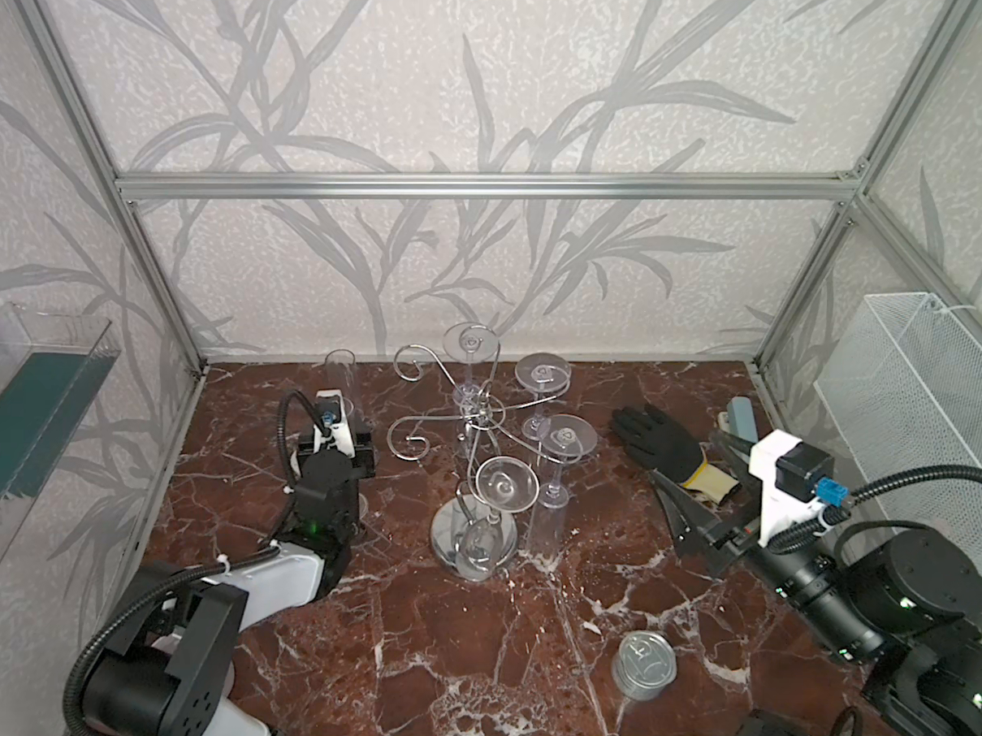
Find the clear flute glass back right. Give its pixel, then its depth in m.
(542, 371), 0.771 m
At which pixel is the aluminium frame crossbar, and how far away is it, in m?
(125, 188), 0.961 m
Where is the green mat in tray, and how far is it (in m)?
(34, 417), 0.656 m
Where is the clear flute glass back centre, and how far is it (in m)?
(472, 344), 0.768 m
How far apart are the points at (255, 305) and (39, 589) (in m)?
0.600
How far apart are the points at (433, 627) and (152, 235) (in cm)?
81.4
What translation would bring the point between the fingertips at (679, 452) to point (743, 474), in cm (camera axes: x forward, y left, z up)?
0.3, -6.2, -2.1
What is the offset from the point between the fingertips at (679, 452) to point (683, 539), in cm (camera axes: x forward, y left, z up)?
-3.4, 0.9, -7.5
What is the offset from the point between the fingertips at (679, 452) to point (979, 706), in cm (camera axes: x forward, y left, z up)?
-14.5, -15.4, -16.7
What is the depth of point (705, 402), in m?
1.171
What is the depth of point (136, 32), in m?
0.813
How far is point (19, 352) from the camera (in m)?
0.785
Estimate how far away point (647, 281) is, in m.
1.145
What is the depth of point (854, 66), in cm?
85.4
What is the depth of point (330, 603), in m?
0.910
